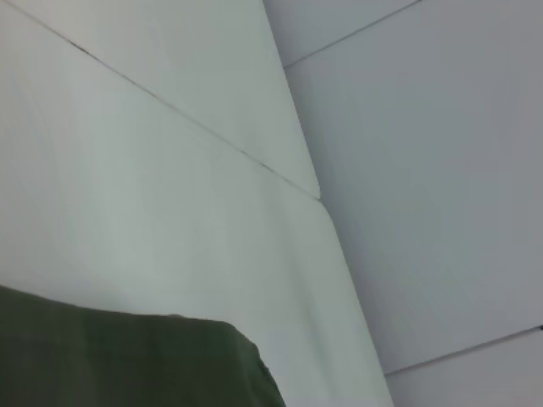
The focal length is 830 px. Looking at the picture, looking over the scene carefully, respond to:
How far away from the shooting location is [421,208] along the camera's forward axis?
899 mm

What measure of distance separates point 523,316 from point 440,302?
0.08 m

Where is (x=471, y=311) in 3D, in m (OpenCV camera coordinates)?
(0.203, 0.110, 0.862)

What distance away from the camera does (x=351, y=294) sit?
0.87 metres

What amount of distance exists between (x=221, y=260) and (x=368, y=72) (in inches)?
17.33

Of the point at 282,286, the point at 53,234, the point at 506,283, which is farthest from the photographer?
the point at 506,283

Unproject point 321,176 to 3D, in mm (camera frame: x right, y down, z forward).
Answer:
(57, -31, 949)

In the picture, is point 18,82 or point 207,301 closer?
point 18,82

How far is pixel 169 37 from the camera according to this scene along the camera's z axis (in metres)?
0.65

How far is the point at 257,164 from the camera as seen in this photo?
744 mm

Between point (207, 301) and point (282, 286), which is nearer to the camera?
point (207, 301)

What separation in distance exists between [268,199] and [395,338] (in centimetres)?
25.1

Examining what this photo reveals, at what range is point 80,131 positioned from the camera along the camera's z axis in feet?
1.51

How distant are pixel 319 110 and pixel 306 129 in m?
0.03

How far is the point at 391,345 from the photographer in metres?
0.89

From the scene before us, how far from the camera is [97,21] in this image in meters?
0.54

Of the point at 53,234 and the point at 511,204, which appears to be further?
the point at 511,204

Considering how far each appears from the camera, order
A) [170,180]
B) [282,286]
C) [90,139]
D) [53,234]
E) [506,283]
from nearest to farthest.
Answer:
[53,234]
[90,139]
[170,180]
[282,286]
[506,283]

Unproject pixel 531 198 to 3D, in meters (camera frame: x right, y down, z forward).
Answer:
(0.260, -0.005, 0.859)

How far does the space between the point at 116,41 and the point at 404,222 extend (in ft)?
1.47

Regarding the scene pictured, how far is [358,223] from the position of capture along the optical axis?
923mm

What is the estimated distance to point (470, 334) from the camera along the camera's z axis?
85.8 cm

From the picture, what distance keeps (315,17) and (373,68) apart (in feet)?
0.33
